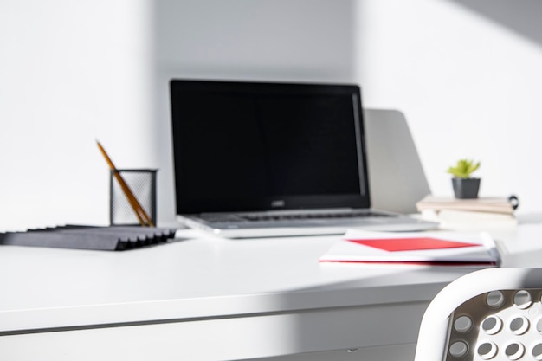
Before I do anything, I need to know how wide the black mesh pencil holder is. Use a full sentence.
Edge to edge, the black mesh pencil holder spans 0.09 m.
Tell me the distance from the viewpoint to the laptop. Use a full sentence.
The camera sees the laptop at a depth of 2.03 m.
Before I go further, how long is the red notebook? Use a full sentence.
Along its longest axis, the red notebook measures 0.25 m.
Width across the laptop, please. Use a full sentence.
The laptop has a width of 0.31 m.
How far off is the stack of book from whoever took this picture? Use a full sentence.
The stack of book sits 1.95 m from the camera.
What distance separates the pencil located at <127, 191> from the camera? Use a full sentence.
The range from the camera to the pencil located at <127, 191> is 1.81 m.
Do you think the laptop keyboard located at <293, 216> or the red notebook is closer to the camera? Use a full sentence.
Of the laptop keyboard located at <293, 216> and the red notebook, the camera is closer to the red notebook.
